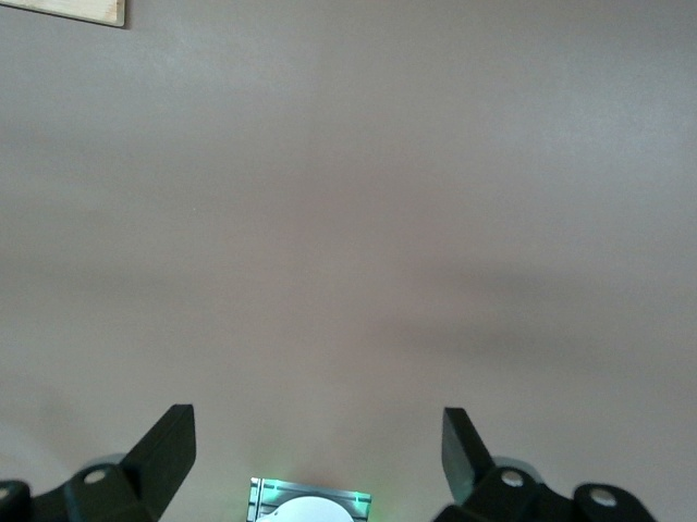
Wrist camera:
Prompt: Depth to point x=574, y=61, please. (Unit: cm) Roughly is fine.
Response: 51 centimeters

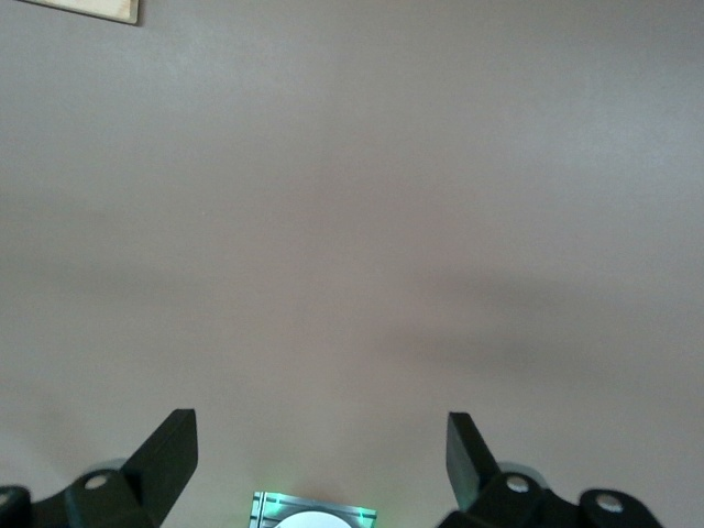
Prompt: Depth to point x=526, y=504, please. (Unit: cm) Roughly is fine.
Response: 10 centimeters

